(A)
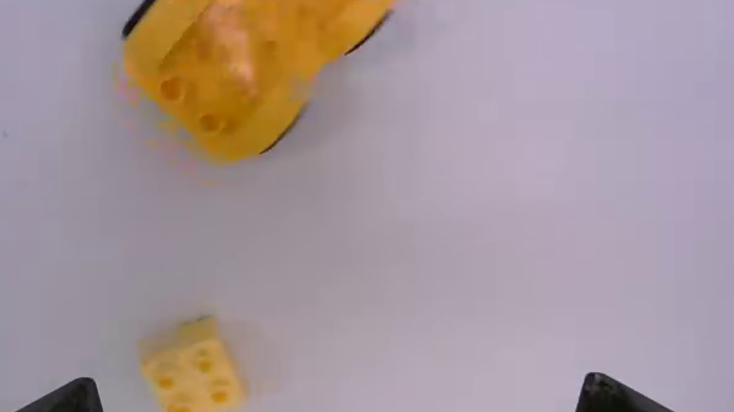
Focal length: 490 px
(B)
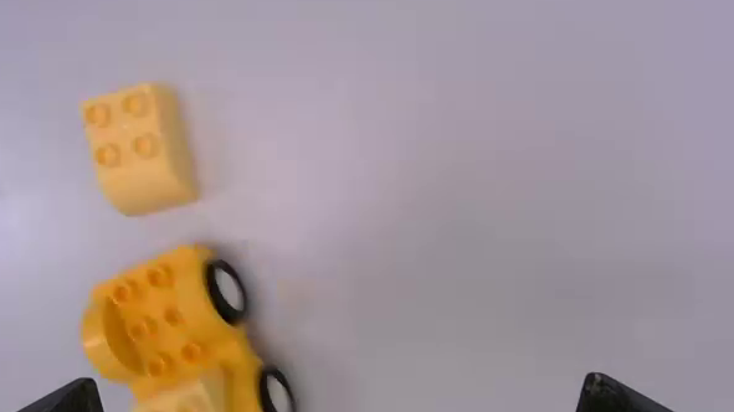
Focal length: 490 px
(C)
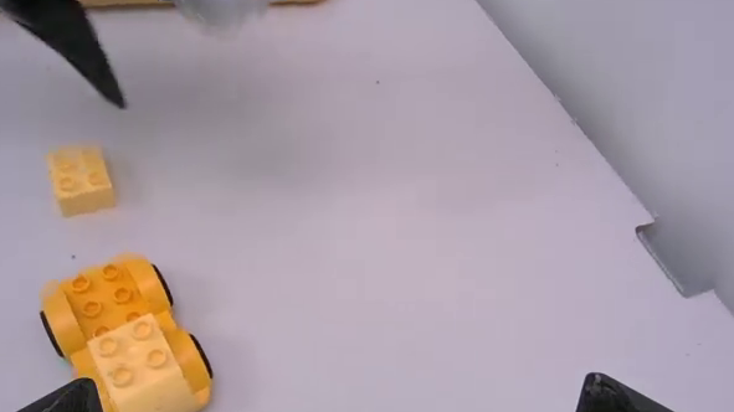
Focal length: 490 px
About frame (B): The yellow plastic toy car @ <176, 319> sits 188 mm from the camera.
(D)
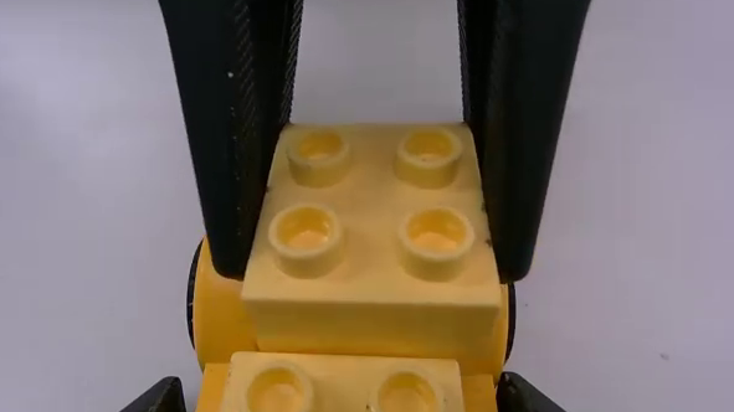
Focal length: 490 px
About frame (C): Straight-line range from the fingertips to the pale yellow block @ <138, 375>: 159 mm.
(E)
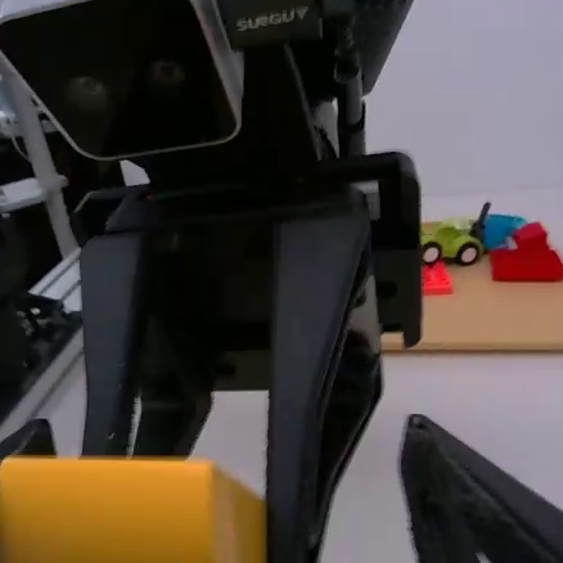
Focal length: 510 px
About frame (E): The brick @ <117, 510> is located 32 mm from the end effector's fingertips.
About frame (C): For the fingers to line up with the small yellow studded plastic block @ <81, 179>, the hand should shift 160 mm left.
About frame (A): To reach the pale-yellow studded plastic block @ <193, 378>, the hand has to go left.
